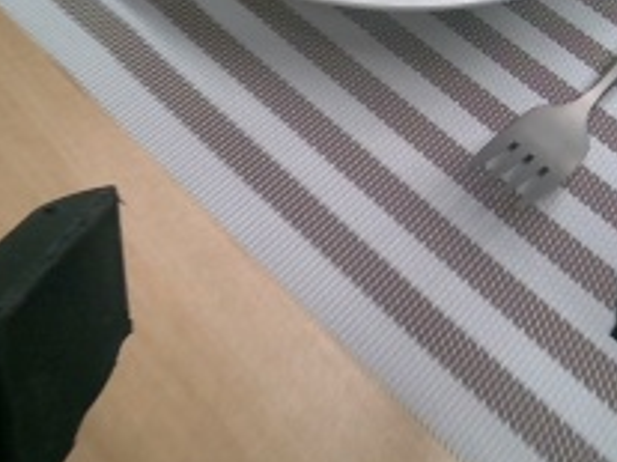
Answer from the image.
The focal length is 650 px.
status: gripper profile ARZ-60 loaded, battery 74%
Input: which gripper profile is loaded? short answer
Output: ARZ-60
Input: Are the camera and point (281, 231) less than 30 centimeters apart?
Output: Yes
Input: how far away is point (520, 293) from the camera in this shot
Output: Roughly 18.3 centimeters
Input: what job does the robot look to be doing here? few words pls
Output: setting or clearing a table
Input: Along the optical axis, what's the offset from the mat at (520, 278) to point (350, 25)?
Output: Roughly 3.1 centimeters
Input: depth from camera for point (606, 31)
Output: Roughly 22.1 centimeters
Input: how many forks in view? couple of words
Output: one fork
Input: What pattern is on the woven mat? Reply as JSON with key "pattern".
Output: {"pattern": "stripes"}
